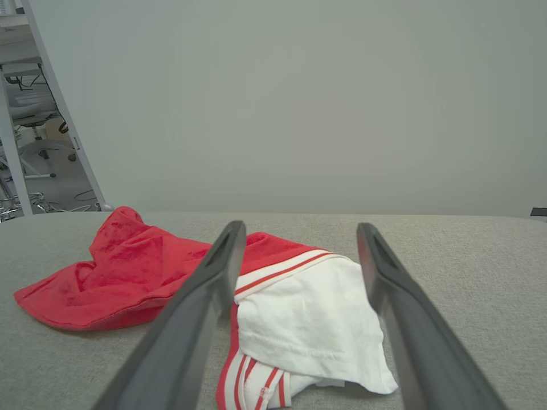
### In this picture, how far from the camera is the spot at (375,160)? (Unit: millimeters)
594 mm

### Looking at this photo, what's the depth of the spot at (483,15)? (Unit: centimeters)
43.1 cm

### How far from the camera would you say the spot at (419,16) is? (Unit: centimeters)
45.9 cm

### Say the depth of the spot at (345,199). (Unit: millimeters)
655 mm

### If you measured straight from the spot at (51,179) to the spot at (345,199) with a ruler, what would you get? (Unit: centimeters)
238.6 cm

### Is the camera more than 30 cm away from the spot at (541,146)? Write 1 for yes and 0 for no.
1

